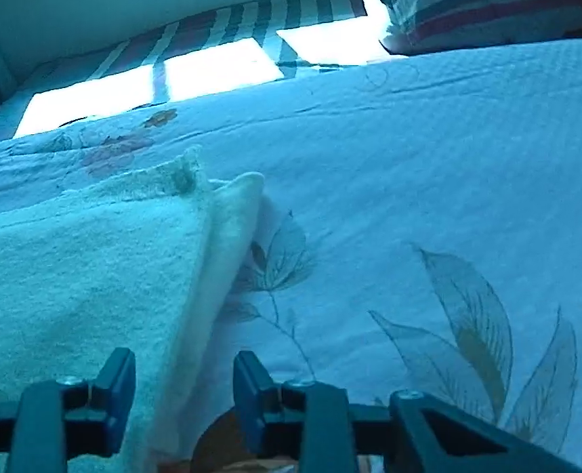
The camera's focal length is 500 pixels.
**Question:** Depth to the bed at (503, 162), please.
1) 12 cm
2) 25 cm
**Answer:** 2

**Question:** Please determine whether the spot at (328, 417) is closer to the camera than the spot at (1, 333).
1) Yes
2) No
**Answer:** 1

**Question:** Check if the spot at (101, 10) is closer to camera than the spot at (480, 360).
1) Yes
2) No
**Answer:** 2

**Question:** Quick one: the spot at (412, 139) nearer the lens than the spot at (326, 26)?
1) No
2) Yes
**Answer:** 2

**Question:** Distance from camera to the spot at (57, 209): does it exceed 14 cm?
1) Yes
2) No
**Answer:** 1

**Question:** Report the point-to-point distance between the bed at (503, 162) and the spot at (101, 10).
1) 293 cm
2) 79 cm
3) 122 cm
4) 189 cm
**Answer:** 4

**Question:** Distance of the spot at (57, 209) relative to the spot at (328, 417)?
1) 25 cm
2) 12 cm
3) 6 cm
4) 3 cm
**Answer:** 1

